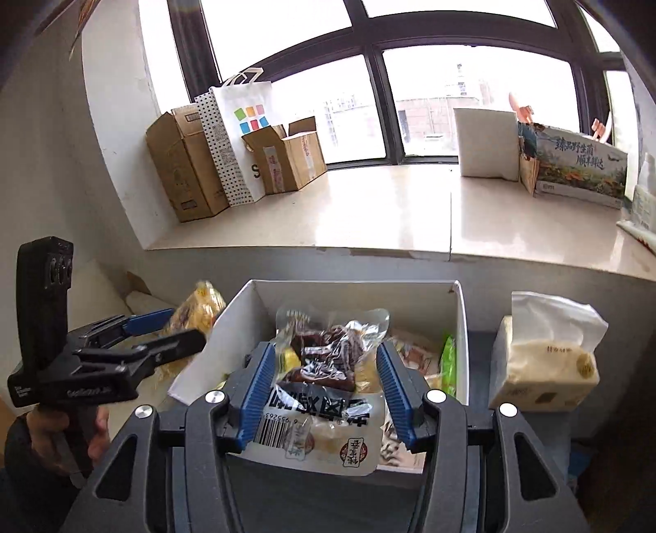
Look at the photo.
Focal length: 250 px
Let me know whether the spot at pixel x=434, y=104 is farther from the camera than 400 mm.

Yes.

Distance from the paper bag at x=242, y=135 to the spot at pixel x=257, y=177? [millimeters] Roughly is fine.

Approx. 146 mm.

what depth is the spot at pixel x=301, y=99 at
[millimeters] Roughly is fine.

Approx. 741 mm.

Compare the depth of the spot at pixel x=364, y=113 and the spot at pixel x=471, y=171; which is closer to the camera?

The spot at pixel x=471, y=171.

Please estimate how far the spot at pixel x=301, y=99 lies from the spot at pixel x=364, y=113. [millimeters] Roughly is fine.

Approx. 246 mm.

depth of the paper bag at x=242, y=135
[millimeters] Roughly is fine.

Approx. 642 mm.

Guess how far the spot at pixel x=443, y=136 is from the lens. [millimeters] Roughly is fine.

Approx. 642 mm.

